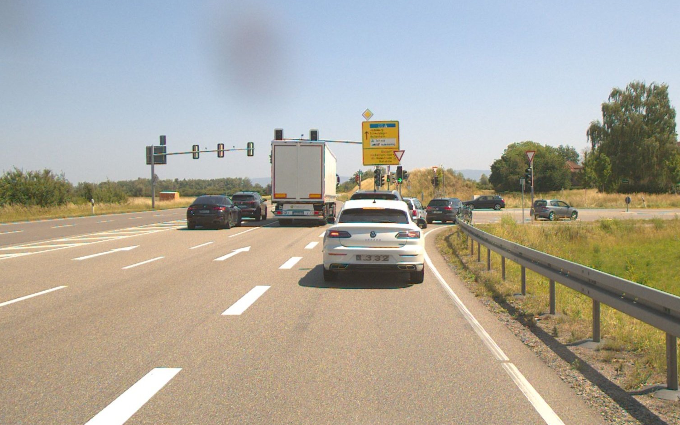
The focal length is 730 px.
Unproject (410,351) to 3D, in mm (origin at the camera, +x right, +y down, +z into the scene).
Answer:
(694, 1293, 7134)

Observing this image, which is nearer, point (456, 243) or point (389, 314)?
point (389, 314)

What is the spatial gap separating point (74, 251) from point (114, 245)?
2071mm

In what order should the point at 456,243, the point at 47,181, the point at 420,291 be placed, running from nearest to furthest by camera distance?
1. the point at 420,291
2. the point at 456,243
3. the point at 47,181

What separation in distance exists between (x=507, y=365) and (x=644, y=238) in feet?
135

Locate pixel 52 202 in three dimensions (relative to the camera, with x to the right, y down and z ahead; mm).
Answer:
(-19563, -649, 51035)

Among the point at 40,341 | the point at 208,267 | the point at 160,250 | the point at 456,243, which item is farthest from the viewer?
the point at 456,243

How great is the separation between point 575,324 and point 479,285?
3656 millimetres

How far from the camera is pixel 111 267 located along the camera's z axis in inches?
626

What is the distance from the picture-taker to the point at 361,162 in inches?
2035

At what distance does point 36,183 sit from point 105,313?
4475 centimetres

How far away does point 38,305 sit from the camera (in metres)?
10.4

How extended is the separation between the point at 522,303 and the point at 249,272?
6065mm

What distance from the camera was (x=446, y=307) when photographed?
10165 millimetres

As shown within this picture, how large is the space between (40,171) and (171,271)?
133ft

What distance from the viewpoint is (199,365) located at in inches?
263

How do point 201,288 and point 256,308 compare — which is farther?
point 201,288

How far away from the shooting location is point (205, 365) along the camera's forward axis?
22.0 ft

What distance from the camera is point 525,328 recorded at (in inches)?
341

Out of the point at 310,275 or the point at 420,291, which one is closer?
the point at 420,291

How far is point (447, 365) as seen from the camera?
6.62 meters

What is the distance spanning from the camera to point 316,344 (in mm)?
7727

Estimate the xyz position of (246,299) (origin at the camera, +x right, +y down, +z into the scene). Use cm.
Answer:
(-137, 122, 1087)
